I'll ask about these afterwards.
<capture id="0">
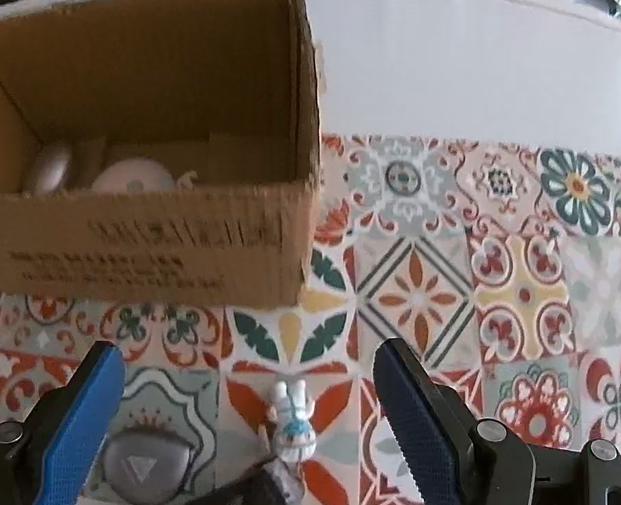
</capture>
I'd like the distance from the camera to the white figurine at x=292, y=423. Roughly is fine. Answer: Looking through the camera, the white figurine at x=292, y=423 is about 10 inches away.
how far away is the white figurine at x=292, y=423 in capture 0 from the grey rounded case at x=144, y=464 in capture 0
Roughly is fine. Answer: Measured point to point, the grey rounded case at x=144, y=464 in capture 0 and the white figurine at x=292, y=423 in capture 0 are 4 inches apart.
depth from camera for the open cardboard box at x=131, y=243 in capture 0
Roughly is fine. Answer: In camera coordinates, the open cardboard box at x=131, y=243 in capture 0 has a depth of 7 inches.
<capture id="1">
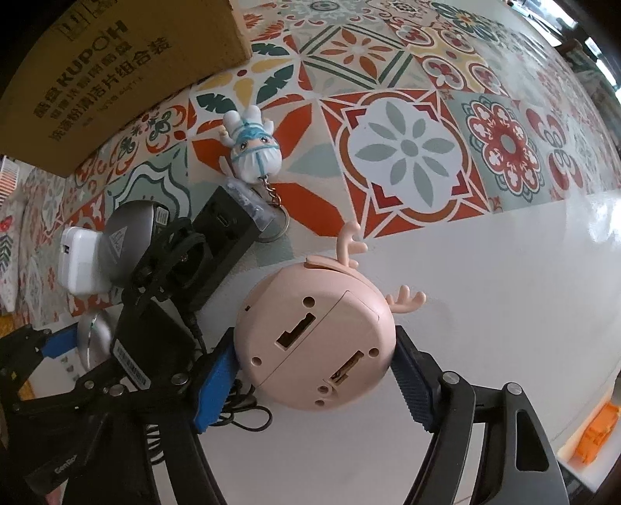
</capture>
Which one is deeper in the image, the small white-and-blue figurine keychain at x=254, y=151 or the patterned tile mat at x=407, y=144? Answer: As for the patterned tile mat at x=407, y=144 and the small white-and-blue figurine keychain at x=254, y=151, the farther away is the patterned tile mat.
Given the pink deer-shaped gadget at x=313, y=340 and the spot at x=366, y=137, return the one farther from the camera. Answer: Comparing how far the pink deer-shaped gadget at x=313, y=340 and the spot at x=366, y=137 are from the camera, the farther is the spot at x=366, y=137.
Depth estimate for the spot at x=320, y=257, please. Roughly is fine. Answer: In this image, the depth of the spot at x=320, y=257 is roughly 4 inches.
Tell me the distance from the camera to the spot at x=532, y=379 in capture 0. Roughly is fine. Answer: The distance from the camera to the spot at x=532, y=379 in capture 0 comes out to 11 inches.
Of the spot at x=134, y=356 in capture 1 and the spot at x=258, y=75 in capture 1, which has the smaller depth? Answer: Between the spot at x=134, y=356 in capture 1 and the spot at x=258, y=75 in capture 1, the one closer to the camera is the spot at x=134, y=356 in capture 1.
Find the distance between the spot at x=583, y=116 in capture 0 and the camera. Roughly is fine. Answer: In camera coordinates, the spot at x=583, y=116 in capture 0 has a depth of 15 inches.
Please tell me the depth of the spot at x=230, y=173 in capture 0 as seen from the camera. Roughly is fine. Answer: The distance from the camera to the spot at x=230, y=173 in capture 0 comes out to 12 inches.
